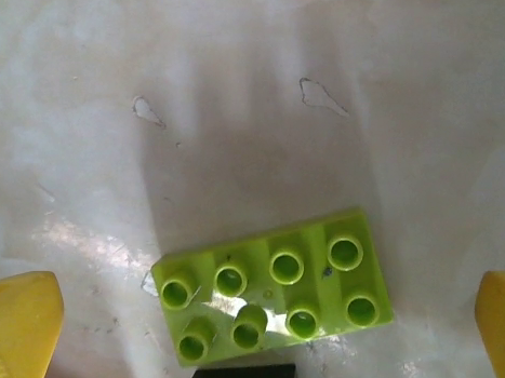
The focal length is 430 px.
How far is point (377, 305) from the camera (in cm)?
11.3
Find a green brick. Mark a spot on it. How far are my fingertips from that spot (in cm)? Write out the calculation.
Where the fingertips would meet: at (270, 293), depth ≈ 9.3 cm
Green brick: at (290, 285), depth ≈ 11.7 cm
Forward = object depth - fingertip depth = 11.7 - 9.3 = 2.4 cm
Right of the fingertips ≈ 0.6 cm
Down from the fingertips ≈ 0.7 cm
Straight-line distance = √(forward² + right² + down²) = √(2.4² + 0.6² + 0.7²) = 2.6 cm
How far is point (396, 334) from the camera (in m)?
0.125
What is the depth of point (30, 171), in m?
0.136
